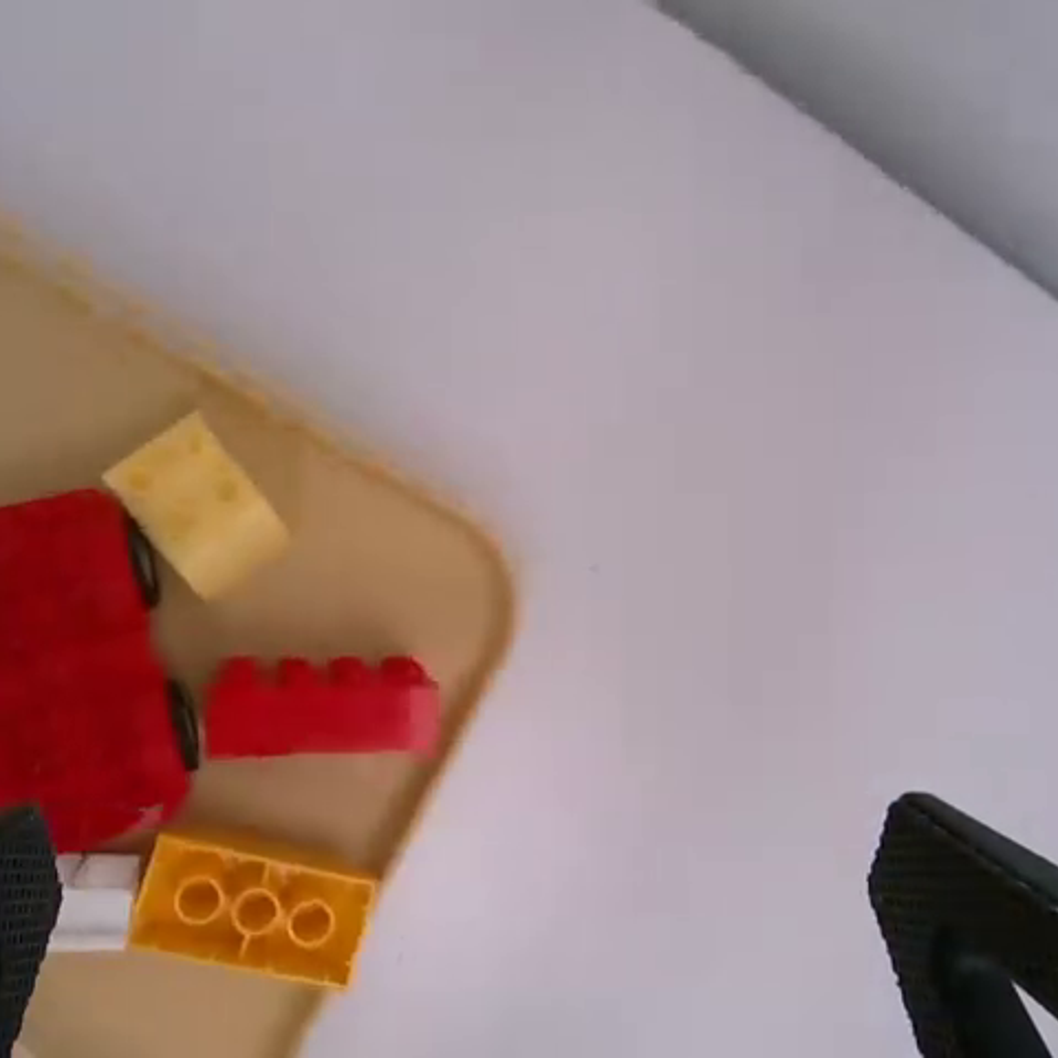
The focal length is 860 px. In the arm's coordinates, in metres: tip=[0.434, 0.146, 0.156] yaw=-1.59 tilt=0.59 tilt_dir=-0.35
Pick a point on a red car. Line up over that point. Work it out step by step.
Red car: at (49, 664)
Going straight down, the gripper lands at: (354, 711)
Gap right in the picture ≈ -0.080 m
Gap up in the picture ≈ 0.014 m
Picture right, in the arm's axes = (cos(yaw), sin(yaw)) = (cos(-1.59), sin(-1.59)) = (-0.019, -1.000)
Picture up, in the arm's axes = (-sin(yaw), cos(yaw)) = (1.000, -0.019)
Move = gap right * picture right + gap up * picture up = -0.080 * (-0.019, -1.000) + 0.014 * (1.000, -0.019) = (0.016, 0.080) m
Target = tip + move = (0.434, 0.146) + (0.016, 0.080) = (0.450, 0.226) m
Distance to move = sqrt(0.016^2 + 0.080^2) = 0.082 m
Lined up before the move (within 0.02 m)? 0.082 >= 0.02, so no
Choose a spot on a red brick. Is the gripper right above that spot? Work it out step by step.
Red brick: at (325, 710)
Going straight down, the gripper lands at: (354, 711)
Gap right in the picture ≈ -0.008 m
Gap up in the picture ≈ 0.001 m
Picture right, in the arm's axes = (cos(yaw), sin(yaw)) = (cos(-1.59), sin(-1.59)) = (-0.019, -1.000)
Picture up, in the arm's axes = (-sin(yaw), cos(yaw)) = (1.000, -0.019)
Move = gap right * picture right + gap up * picture up = -0.008 * (-0.019, -1.000) + 0.001 * (1.000, -0.019) = (0.001, 0.008) m
Target = tip + move = (0.434, 0.146) + (0.001, 0.008) = (0.435, 0.154) m
Distance to move = sqrt(0.001^2 + 0.008^2) = 0.008 m
Lined up (within 0.02 m)? 0.008 < 0.02, so yes
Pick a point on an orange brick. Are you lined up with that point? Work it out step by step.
Orange brick: at (254, 909)
Going straight down, the gripper lands at: (354, 711)
Gap right in the picture ≈ -0.027 m
Gap up in the picture ≈ -0.057 m
Picture right, in the arm's axes = (cos(yaw), sin(yaw)) = (cos(-1.59), sin(-1.59)) = (-0.019, -1.000)
Picture up, in the arm's axes = (-sin(yaw), cos(yaw)) = (1.000, -0.019)
Move = gap right * picture right + gap up * picture up = -0.027 * (-0.019, -1.000) + (-0.057) * (1.000, -0.019) = (-0.056, 0.028) m
Target = tip + move = (0.434, 0.146) + (-0.056, 0.028) = (0.378, 0.174) m
Distance to move = sqrt((-0.056)^2 + 0.028^2) = 0.063 m
Lined up (within 0.02 m)? 0.063 >= 0.02, so no
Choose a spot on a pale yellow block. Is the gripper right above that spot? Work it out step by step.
Pale yellow block: at (197, 503)
Going straight down, the gripper lands at: (354, 711)
Gap right in the picture ≈ -0.044 m
Gap up in the picture ≈ 0.059 m
Picture right, in the arm's axes = (cos(yaw), sin(yaw)) = (cos(-1.59), sin(-1.59)) = (-0.019, -1.000)
Picture up, in the arm's axes = (-sin(yaw), cos(yaw)) = (1.000, -0.019)
Move = gap right * picture right + gap up * picture up = -0.044 * (-0.019, -1.000) + 0.059 * (1.000, -0.019) = (0.060, 0.043) m
Target = tip + move = (0.434, 0.146) + (0.060, 0.043) = (0.494, 0.189) m
Distance to move = sqrt(0.060^2 + 0.043^2) = 0.074 m
Lined up (within 0.02 m)? 0.074 >= 0.02, so no
